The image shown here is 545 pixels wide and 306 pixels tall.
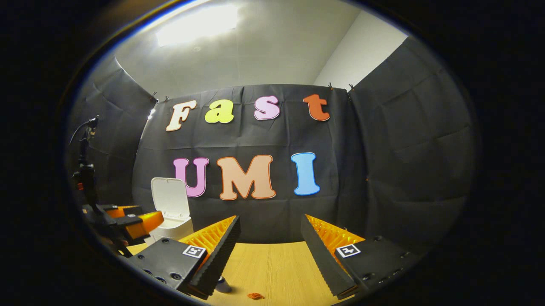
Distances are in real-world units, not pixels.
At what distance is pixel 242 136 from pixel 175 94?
289.0 centimetres

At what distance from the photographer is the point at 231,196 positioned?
35.31 inches

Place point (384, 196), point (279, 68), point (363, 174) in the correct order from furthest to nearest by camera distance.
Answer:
point (279, 68) → point (363, 174) → point (384, 196)

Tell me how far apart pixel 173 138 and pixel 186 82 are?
2211 millimetres

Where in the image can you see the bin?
(172,227)

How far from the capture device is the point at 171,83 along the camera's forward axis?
6.269 ft

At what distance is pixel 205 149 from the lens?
97.1 cm

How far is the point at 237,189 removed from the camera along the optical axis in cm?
90.5

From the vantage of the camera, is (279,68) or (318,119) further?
(279,68)

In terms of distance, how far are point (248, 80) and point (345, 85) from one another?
2000 mm

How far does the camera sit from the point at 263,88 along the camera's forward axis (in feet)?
3.729

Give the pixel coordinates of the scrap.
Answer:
(255, 296)

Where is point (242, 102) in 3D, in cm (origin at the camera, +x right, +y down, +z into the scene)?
(-21.7, -62.7, 109.2)

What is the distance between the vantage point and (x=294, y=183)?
0.902 m

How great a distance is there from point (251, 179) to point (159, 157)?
2.862ft

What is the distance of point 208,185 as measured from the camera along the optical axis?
911mm

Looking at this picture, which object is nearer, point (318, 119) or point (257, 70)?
point (318, 119)

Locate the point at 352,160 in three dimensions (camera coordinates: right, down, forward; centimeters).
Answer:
(64.1, -4.7, 93.2)

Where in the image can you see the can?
[223,284]

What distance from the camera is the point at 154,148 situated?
98.5 centimetres
